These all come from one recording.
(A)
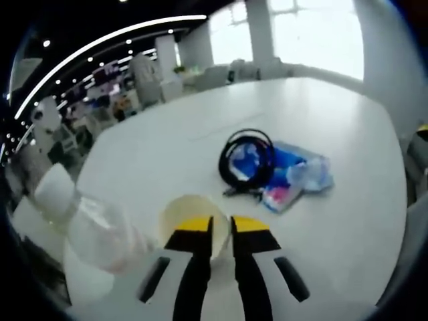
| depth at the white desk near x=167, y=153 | 351 millimetres |
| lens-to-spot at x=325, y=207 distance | 175 millimetres |
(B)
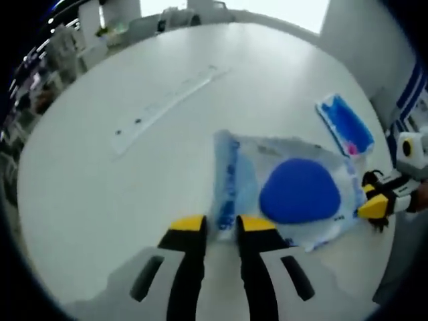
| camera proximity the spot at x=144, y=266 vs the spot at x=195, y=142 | the spot at x=144, y=266 |
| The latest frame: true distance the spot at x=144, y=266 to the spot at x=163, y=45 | 594 millimetres |
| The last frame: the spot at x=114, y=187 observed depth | 128 millimetres |
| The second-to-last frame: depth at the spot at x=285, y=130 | 373 millimetres |
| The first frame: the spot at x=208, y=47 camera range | 3538 millimetres |
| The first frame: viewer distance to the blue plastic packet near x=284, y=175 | 202 millimetres |
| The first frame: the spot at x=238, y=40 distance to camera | 2596 millimetres |
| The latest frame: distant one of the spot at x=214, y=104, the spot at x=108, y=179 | the spot at x=214, y=104 |
